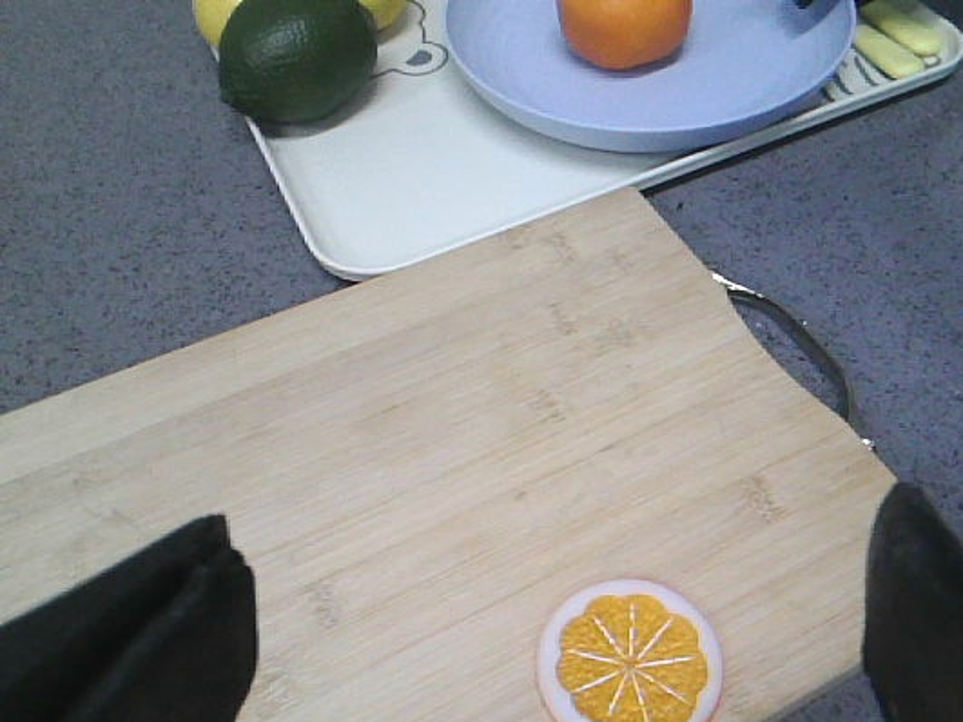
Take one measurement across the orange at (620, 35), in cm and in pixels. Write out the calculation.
Physical size: about 6.5 cm
Opposite edges: (564, 35), (684, 35)
Size in pixels = 684 - 564 = 120 px
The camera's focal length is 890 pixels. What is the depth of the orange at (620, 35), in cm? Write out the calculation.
Depth = focal length * physical size / size in pixels = 890 * 6.5 / 120 = 48.2 cm
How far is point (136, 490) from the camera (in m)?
0.327
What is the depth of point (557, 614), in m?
0.292
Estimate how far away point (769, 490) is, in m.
0.320
